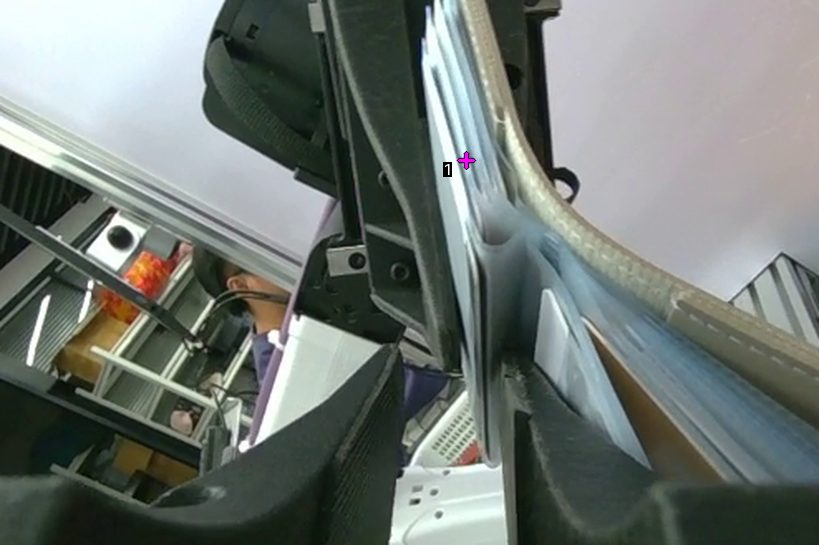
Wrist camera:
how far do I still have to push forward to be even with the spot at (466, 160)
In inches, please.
0.8
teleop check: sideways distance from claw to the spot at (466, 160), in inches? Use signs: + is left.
-0.1
